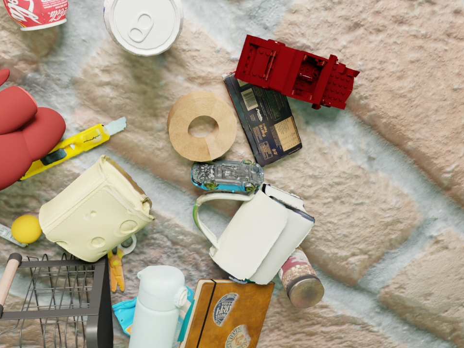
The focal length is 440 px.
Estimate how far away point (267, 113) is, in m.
0.616
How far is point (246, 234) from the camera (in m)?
0.640
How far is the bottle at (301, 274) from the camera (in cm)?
71.9
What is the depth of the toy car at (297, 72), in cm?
57.5
